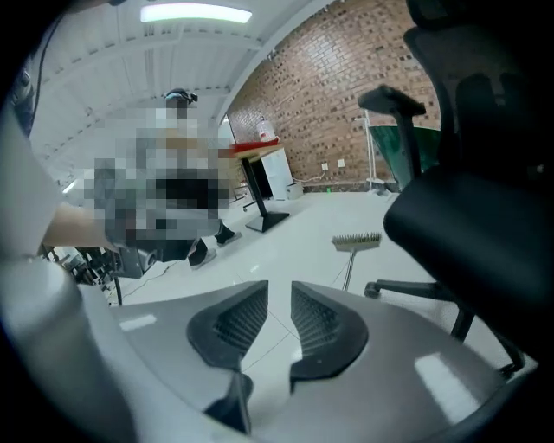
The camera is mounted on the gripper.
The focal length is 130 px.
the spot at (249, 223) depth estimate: 1.473 m
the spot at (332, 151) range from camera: 1.463 m
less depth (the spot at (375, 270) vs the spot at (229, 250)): the spot at (375, 270)
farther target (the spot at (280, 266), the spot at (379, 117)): the spot at (379, 117)
